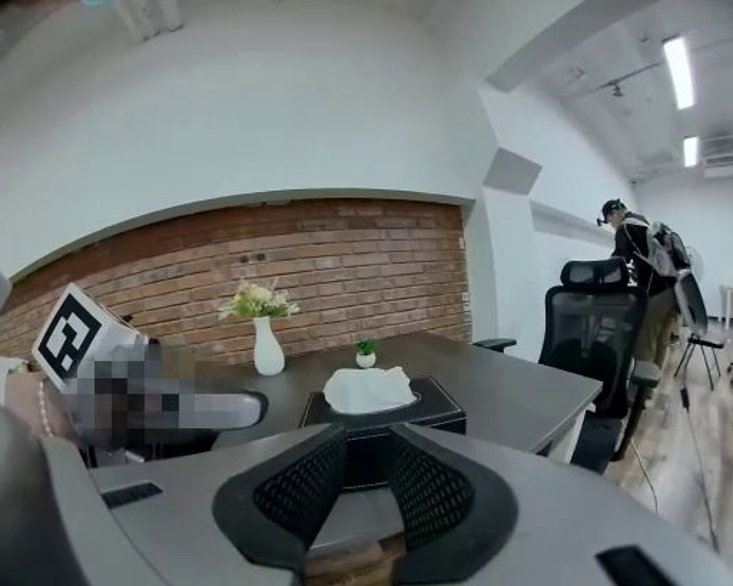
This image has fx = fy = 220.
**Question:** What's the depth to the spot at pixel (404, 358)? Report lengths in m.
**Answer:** 0.705

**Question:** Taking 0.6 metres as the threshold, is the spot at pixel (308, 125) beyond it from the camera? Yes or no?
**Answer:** yes

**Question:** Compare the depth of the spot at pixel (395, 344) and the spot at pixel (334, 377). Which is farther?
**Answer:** spot at pixel (395, 344)

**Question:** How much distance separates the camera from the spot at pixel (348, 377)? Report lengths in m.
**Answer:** 0.298

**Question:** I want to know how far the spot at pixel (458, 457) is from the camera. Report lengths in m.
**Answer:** 0.061

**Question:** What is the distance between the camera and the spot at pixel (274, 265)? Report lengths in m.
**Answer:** 0.895

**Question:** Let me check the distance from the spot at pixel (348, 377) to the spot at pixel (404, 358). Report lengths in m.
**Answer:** 0.448

